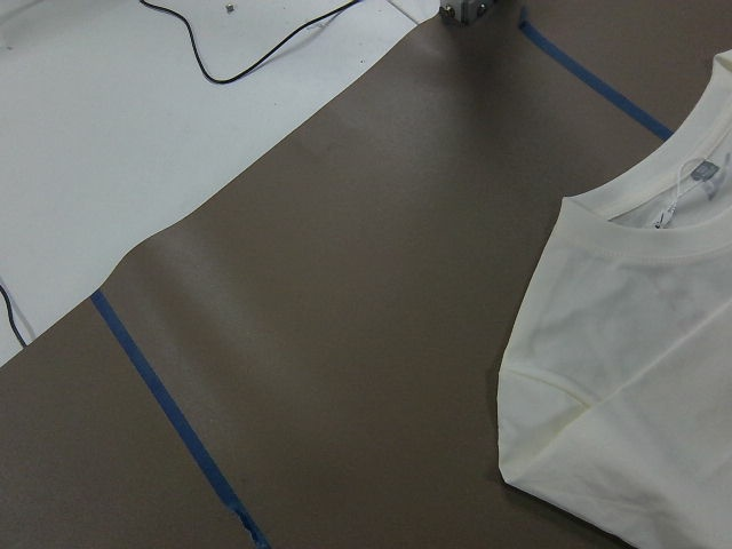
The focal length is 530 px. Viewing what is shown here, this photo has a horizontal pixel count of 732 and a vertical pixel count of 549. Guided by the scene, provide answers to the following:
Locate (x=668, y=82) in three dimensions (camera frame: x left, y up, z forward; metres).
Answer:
(-0.227, 0.147, 0.399)

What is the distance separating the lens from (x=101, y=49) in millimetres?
649

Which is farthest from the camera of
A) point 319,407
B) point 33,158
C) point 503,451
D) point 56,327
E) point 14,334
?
point 33,158

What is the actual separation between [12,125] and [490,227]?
0.586 metres

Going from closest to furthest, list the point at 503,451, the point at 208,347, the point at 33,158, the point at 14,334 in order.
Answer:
the point at 503,451 → the point at 208,347 → the point at 14,334 → the point at 33,158

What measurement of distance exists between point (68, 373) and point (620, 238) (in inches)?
16.20

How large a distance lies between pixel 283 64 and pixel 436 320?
38.1cm

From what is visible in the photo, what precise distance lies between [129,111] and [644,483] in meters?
0.612

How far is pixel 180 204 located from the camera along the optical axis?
0.558 meters

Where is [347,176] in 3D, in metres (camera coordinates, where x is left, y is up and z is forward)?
(0.015, 0.079, 0.416)

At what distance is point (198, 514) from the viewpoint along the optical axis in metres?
0.351

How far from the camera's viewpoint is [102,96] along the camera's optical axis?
2.046 ft

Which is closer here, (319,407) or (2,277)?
(319,407)

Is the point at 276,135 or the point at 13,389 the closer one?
the point at 13,389

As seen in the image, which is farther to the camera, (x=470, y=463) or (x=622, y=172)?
(x=622, y=172)

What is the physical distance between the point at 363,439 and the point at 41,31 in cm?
67.4

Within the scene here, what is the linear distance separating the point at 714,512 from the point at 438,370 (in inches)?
6.94

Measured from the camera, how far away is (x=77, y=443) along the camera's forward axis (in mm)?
380

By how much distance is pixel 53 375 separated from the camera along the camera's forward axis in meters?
0.400

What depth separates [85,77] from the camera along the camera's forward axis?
638 millimetres

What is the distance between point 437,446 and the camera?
34.2cm

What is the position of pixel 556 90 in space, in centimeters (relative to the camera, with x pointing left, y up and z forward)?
(-14.7, 14.4, 41.1)

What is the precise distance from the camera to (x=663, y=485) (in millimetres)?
312
